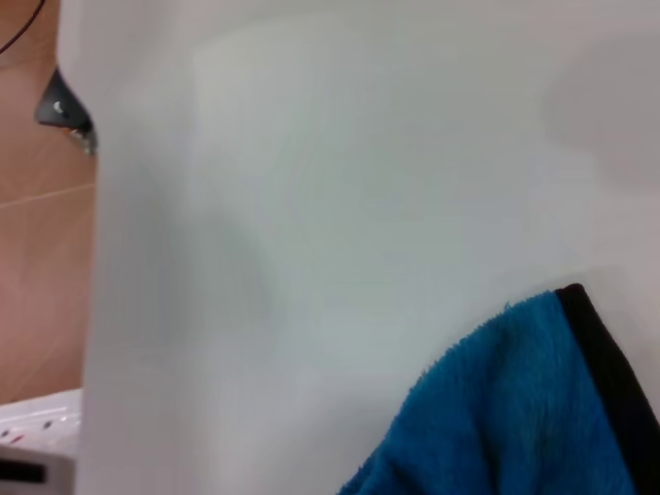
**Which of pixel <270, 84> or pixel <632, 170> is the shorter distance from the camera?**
Pixel <632, 170>

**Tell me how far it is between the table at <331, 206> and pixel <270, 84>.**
6.1cm

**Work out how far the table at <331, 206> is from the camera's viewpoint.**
22.4cm

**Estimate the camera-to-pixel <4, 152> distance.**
92.4cm

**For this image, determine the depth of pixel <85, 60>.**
27.9cm

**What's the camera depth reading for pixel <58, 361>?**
78.5cm

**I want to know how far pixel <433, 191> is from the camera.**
21.5cm

